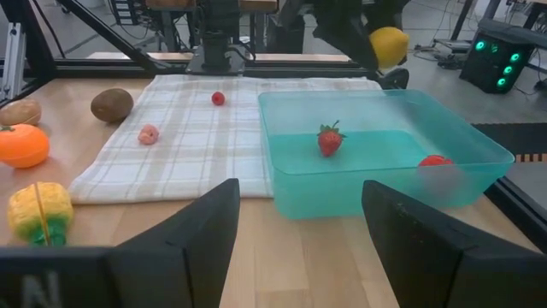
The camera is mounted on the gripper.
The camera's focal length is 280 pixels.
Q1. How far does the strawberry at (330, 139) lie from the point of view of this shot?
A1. About 37.7 centimetres.

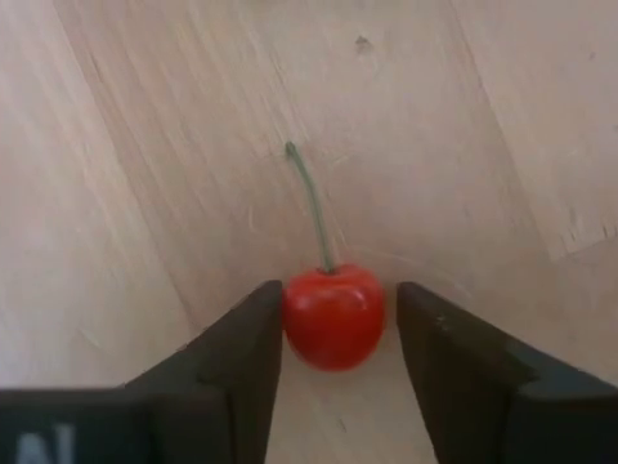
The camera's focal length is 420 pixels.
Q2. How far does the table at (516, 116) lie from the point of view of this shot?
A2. About 10.8 centimetres.

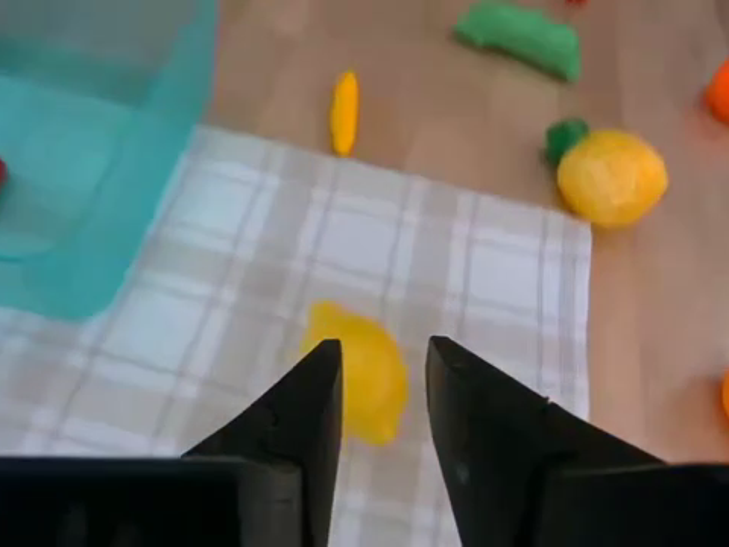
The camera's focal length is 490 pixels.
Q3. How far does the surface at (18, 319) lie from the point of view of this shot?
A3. About 20.1 centimetres.

